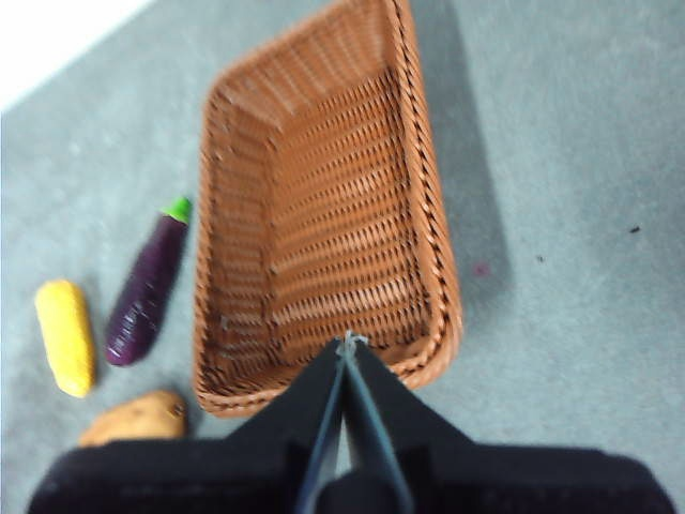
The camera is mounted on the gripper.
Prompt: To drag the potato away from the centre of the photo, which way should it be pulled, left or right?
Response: left

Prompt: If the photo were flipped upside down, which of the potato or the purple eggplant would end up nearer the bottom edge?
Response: the purple eggplant

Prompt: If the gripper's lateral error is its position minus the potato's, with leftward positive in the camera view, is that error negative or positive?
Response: negative

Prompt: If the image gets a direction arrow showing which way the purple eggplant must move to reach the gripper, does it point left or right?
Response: right

